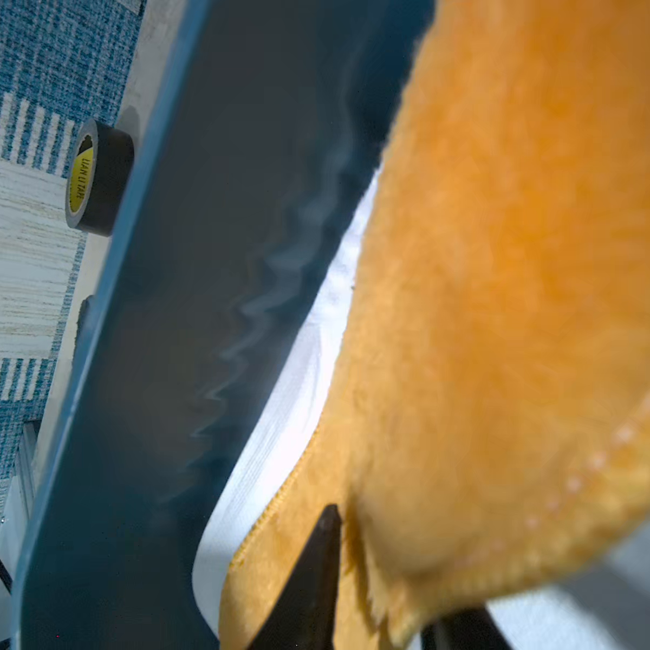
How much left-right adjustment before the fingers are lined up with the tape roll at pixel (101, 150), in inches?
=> 10.5 in left, more or less.
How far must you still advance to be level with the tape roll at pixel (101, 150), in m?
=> 0.314 m from the fingertips.
